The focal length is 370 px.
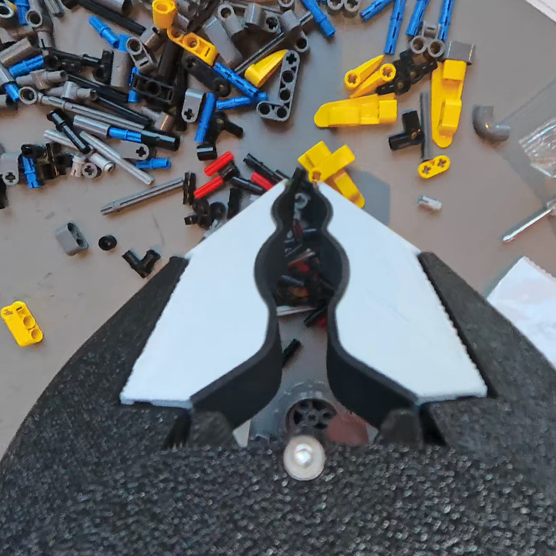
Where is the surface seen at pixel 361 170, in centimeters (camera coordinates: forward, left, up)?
(17.5, -4.2, 5.4)

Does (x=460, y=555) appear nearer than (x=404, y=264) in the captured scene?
Yes

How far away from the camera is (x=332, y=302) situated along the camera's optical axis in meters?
0.083

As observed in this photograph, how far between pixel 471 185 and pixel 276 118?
0.102 m

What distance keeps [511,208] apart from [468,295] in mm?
124

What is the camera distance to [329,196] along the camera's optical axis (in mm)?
120

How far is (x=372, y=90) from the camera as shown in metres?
0.161

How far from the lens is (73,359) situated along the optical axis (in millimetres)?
76

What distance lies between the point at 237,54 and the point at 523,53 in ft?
0.444

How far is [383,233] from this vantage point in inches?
4.05

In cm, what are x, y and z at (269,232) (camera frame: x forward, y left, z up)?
(10.4, 0.2, 1.4)

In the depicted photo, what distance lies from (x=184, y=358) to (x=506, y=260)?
176 mm

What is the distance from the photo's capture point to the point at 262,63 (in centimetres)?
15.8

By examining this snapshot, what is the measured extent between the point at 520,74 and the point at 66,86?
213mm

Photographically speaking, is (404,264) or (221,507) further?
(404,264)

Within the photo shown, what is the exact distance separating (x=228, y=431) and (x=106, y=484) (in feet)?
0.056

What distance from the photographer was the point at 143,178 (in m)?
0.180

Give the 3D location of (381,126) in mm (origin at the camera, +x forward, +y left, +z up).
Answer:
(167, -51, 75)

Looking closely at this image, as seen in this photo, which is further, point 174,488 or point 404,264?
point 404,264

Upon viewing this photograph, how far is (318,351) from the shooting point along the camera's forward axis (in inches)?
8.13

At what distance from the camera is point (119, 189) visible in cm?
18.7
